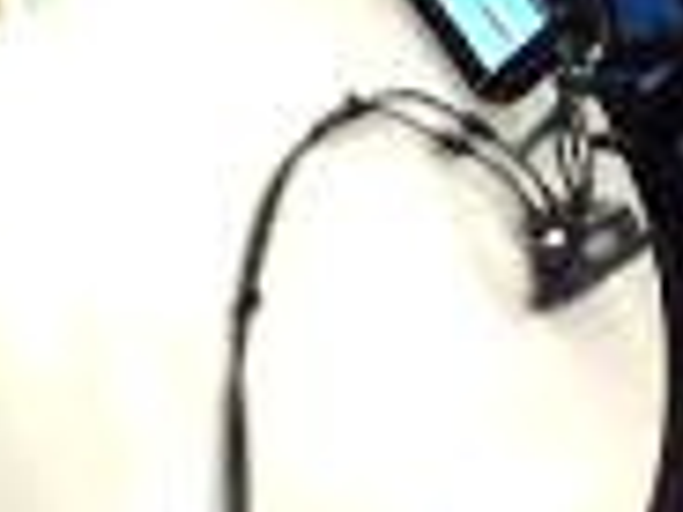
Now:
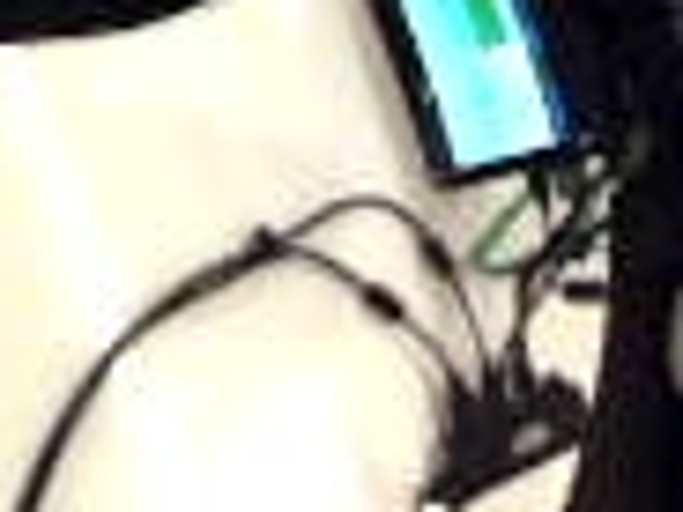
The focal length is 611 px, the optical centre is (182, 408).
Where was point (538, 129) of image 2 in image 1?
[533, 18]
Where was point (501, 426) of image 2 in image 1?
[575, 241]
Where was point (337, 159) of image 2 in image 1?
[408, 71]
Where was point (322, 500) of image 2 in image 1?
[462, 285]
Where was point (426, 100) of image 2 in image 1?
[459, 44]
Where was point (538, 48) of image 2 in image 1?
out of view
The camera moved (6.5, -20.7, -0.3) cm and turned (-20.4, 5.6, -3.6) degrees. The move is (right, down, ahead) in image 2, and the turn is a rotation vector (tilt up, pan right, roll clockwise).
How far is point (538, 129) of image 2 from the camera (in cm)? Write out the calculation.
Match in image 1: (533, 18)
Lens distortion: too large to triangulate
Depth ≈ 22.0 cm
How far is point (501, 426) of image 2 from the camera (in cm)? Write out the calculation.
Match in image 1: (575, 241)
Lens distortion: too large to triangulate
Depth ≈ 28.1 cm
